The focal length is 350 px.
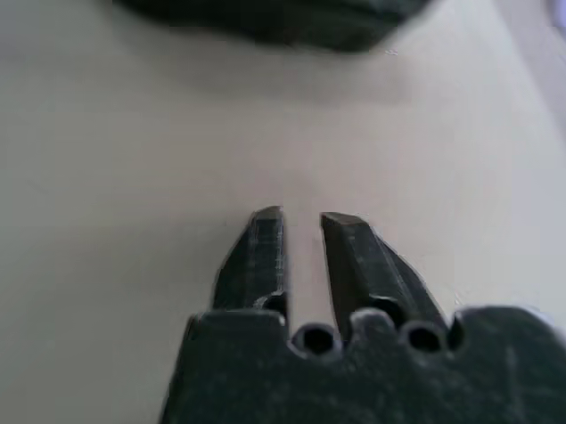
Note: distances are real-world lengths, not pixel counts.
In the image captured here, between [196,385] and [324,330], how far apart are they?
2.3 cm

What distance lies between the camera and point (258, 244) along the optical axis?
7.8 centimetres

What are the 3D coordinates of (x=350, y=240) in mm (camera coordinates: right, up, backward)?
(15, -6, -80)

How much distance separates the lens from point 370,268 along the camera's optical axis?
0.072m

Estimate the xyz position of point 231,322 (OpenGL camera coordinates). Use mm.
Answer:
(-9, -19, -59)

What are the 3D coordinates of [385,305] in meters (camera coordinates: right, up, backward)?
(0.020, -0.018, -0.067)

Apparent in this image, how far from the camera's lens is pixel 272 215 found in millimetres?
94

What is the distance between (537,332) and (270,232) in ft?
0.176

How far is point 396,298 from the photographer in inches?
2.64

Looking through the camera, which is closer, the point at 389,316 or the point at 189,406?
the point at 189,406

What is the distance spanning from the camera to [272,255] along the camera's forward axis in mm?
74

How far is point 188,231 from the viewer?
0.094 metres

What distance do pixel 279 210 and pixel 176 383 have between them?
0.189ft

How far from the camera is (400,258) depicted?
7.8cm

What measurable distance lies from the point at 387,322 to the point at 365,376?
0.012 m

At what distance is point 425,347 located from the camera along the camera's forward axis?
63 mm

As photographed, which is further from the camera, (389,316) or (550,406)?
(389,316)

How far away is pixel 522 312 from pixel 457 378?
21 mm

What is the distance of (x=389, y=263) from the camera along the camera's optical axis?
7.5cm
